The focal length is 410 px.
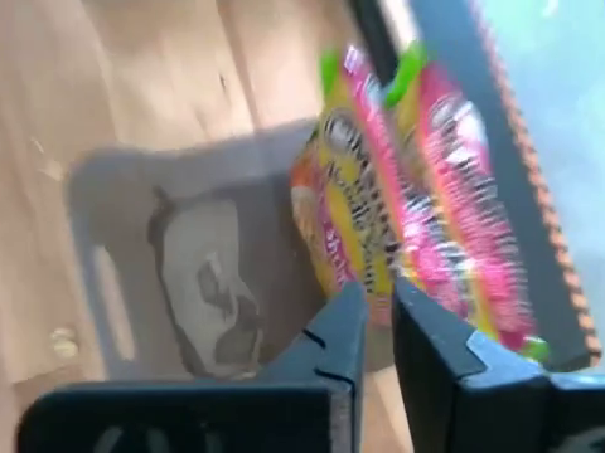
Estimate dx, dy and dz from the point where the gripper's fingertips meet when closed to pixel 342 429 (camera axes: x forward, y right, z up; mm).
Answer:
(-66, -18, -2)

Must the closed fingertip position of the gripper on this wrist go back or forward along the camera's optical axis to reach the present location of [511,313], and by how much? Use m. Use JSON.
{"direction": "forward", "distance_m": 0.062}

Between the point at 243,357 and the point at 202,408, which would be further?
the point at 243,357

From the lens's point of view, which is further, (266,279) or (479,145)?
(266,279)

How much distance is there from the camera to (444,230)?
0.170m

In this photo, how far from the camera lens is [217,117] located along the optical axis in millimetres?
290

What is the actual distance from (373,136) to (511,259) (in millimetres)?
82

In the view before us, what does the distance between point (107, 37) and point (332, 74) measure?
0.631 ft

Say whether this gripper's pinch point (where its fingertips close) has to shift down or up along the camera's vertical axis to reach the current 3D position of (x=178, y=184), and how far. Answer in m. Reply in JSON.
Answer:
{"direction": "up", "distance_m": 0.047}

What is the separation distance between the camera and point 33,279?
10.46 inches

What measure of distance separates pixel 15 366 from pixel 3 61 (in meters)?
0.197

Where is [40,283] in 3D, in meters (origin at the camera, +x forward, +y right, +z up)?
(0.265, -0.159, -0.035)

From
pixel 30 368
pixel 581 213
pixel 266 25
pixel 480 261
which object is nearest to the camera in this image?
pixel 480 261

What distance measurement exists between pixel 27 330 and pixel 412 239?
9.33 inches

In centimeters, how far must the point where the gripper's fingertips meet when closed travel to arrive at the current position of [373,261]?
8.0

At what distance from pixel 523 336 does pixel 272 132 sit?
0.668ft

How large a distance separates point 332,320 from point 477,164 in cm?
13.2

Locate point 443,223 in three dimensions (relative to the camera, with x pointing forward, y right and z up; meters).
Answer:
(0.171, 0.061, 0.001)

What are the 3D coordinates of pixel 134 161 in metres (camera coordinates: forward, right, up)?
(0.282, -0.110, 0.043)

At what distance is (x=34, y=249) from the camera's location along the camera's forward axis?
269 millimetres

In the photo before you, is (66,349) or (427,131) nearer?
(427,131)

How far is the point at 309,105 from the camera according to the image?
0.296 metres

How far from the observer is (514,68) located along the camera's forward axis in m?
1.265

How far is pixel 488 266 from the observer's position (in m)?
0.169

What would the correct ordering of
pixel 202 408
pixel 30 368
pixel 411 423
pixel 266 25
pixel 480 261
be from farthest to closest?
pixel 266 25
pixel 30 368
pixel 480 261
pixel 411 423
pixel 202 408

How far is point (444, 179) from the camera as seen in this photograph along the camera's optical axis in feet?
0.575

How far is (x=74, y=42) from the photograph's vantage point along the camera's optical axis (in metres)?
0.295
